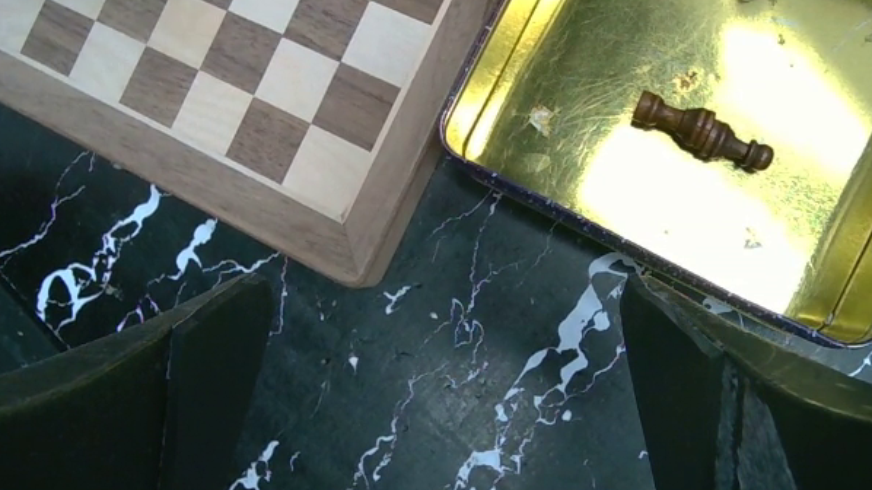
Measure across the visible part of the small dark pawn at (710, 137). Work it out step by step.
True span ≈ 5.7 cm
Edges: (639, 100), (767, 167)
Span in the image = sqrt((767 - 639)^2 + (167 - 100)^2) = 144 px
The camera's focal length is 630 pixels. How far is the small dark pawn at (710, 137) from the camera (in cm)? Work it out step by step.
Distance = focal length * true span / span in the image = 630 * 5.7 / 144 = 24.9 cm
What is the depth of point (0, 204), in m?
0.326
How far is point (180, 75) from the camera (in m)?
0.288
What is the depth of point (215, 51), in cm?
28.6
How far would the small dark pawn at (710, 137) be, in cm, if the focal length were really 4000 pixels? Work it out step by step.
Distance = focal length * true span / span in the image = 4000 * 5.7 / 144 = 158.3 cm
